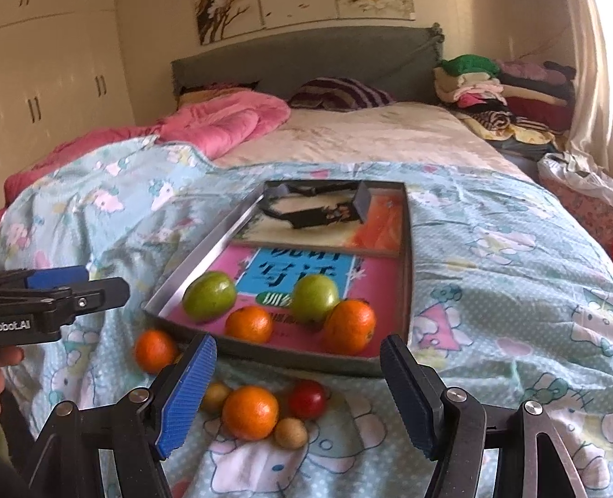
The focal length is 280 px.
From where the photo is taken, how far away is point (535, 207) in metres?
0.363

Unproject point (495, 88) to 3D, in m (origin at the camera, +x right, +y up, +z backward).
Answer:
(1.096, 0.947, -1.178)

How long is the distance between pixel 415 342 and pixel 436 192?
0.318 metres

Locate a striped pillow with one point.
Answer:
(340,94)

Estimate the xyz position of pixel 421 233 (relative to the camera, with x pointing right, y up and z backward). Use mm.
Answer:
(143, 20, -335)

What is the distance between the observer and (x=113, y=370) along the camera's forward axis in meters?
0.197

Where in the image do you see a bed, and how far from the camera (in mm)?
(513,271), 245 mm

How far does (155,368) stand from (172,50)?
2893mm

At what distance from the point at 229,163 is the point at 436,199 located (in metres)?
0.529

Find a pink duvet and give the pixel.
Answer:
(223, 126)

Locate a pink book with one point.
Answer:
(370, 289)

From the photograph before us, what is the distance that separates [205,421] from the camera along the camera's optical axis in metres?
0.171

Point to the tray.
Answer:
[408,271]

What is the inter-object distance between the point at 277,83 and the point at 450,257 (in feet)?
6.839

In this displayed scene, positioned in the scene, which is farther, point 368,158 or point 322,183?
point 368,158

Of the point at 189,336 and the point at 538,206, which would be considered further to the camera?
the point at 538,206

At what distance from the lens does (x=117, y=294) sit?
0.146 m

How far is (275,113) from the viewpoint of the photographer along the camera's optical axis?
3.990ft

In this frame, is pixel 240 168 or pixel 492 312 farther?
pixel 240 168

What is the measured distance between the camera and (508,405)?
0.140m

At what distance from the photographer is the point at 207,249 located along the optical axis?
32.6 cm

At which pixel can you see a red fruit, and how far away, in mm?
(307, 398), 172 mm

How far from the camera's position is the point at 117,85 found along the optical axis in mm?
2069
